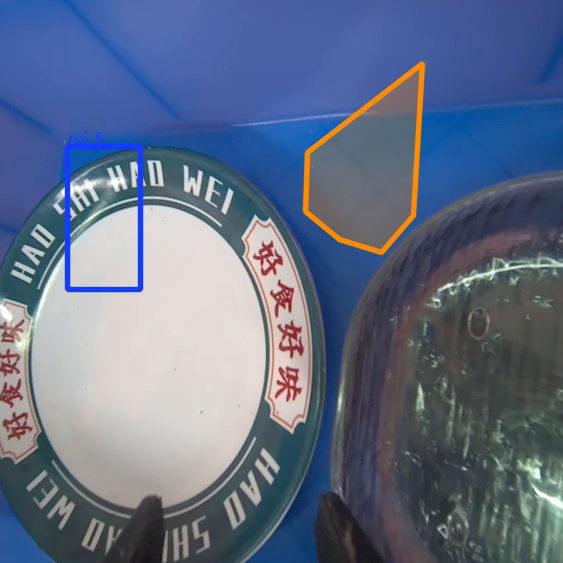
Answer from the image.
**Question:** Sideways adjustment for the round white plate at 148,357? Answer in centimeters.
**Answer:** 4.2 centimeters to the left

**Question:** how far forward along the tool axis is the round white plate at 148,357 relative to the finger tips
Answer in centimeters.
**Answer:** Around 9.2 centimeters

